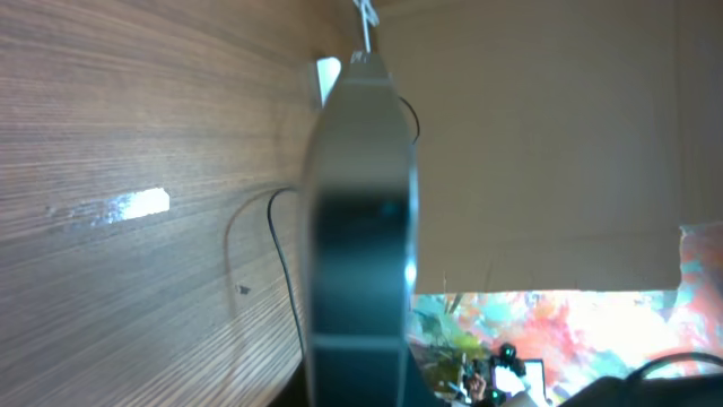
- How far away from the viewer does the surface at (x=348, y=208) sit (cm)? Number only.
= 5.1
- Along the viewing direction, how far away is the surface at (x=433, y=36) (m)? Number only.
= 0.905
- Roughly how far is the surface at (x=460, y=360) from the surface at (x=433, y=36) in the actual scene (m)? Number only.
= 2.143
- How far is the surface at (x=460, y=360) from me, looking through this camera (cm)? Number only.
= 241.5
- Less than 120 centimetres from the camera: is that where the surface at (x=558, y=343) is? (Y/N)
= N.
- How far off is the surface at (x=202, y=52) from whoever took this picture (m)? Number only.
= 0.348
